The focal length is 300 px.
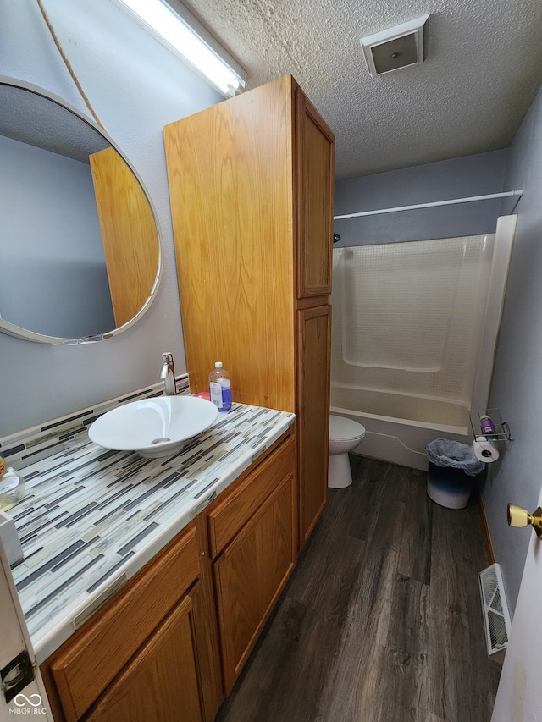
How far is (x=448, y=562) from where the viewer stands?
1569 millimetres

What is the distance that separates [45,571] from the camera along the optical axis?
0.58 metres

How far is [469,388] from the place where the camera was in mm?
2375

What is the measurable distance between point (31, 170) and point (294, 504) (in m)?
1.55

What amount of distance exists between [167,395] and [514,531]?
60.2 inches

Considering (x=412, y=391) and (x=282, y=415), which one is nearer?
(x=282, y=415)

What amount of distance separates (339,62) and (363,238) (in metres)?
1.40

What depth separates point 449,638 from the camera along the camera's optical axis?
1.25 m

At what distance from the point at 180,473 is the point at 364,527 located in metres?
1.39

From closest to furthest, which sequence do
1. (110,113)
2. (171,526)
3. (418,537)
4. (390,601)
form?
(171,526) < (110,113) < (390,601) < (418,537)

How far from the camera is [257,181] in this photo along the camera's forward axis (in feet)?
3.78

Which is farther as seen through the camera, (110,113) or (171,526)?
(110,113)

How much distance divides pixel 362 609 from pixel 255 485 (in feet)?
2.96

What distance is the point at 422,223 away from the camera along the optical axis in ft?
7.86

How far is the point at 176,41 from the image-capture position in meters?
1.11

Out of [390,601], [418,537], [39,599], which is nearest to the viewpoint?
[39,599]

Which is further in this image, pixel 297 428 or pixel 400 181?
pixel 400 181

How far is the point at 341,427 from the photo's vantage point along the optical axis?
2.14 meters

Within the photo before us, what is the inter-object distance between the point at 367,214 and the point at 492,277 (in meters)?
0.87

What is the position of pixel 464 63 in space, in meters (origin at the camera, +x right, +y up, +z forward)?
(0.84, 1.29, 1.33)

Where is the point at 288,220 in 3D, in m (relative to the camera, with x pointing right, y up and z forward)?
(0.06, 0.52, 1.13)

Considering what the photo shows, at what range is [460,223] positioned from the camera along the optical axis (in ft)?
7.50

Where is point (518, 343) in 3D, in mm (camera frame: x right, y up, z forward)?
(1202, 86, 1478)
